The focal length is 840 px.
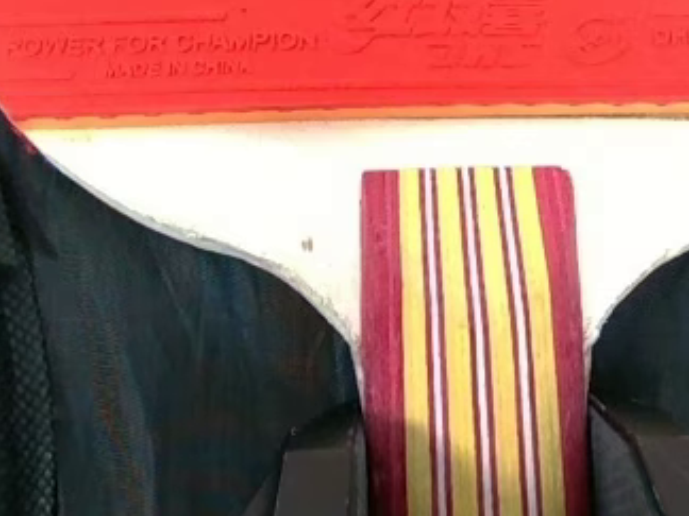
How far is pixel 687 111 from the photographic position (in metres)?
0.11

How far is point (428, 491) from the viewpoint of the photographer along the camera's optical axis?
0.269ft

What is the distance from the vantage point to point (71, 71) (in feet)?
0.36

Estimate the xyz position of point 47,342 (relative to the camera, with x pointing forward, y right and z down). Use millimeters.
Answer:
(115, -40, 12)

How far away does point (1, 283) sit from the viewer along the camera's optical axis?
11.9 centimetres

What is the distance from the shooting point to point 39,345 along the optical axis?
0.376ft

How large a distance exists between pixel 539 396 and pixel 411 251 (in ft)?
0.07

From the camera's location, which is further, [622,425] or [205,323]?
[205,323]

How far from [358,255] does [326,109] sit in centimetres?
2.1

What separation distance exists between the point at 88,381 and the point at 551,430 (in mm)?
62

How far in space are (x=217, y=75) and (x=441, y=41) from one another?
29 mm

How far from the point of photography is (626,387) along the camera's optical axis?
0.338 feet

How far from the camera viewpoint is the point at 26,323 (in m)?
0.12

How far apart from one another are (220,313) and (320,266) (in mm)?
23

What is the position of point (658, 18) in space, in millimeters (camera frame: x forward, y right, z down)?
(109, 40, -31)

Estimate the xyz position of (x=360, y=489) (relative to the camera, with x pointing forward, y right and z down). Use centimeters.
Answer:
(7.5, 0.1, 2.1)

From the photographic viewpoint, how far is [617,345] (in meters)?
0.10

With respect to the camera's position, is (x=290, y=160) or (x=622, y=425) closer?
(x=622, y=425)

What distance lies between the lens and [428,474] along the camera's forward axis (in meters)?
0.08

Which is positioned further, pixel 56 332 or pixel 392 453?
pixel 56 332

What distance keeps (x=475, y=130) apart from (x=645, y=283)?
1.19 inches
